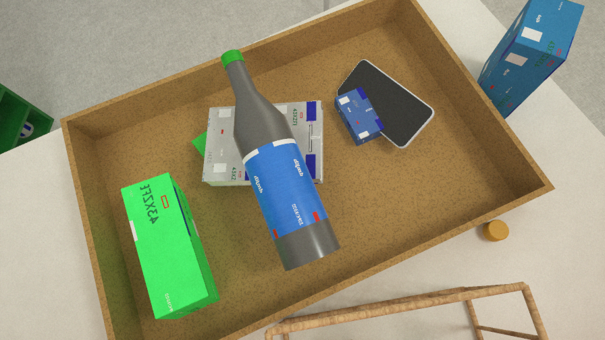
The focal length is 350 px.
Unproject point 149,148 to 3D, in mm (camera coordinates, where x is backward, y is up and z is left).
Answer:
(-599, 37, 260)

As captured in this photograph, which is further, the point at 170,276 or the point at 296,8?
the point at 296,8

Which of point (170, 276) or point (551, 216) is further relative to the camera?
point (551, 216)

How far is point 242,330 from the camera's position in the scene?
42.8 cm

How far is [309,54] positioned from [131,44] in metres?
1.608

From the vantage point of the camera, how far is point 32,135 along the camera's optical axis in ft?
5.574

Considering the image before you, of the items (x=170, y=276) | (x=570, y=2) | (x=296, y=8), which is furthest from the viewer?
(x=296, y=8)

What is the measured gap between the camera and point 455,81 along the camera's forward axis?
0.562m

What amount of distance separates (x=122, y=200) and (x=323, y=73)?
0.400 meters

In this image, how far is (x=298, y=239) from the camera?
410mm

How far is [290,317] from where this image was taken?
1.639ft

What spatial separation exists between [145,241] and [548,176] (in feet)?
1.954

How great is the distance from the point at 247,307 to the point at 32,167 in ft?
1.453

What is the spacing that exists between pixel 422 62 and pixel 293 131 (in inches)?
11.39

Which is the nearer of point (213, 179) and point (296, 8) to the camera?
point (213, 179)

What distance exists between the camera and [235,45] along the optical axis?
6.038 ft

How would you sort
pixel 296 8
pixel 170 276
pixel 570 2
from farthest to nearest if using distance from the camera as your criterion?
pixel 296 8, pixel 570 2, pixel 170 276

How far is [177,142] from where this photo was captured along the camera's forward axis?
0.600m

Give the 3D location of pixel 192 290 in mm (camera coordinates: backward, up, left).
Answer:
(-423, -144, 132)

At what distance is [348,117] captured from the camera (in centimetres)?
56.8

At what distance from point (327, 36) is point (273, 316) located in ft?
1.520

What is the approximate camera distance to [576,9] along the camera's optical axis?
46.2 cm

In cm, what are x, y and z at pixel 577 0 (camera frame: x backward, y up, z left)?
(-182.7, 88.0, -142.6)
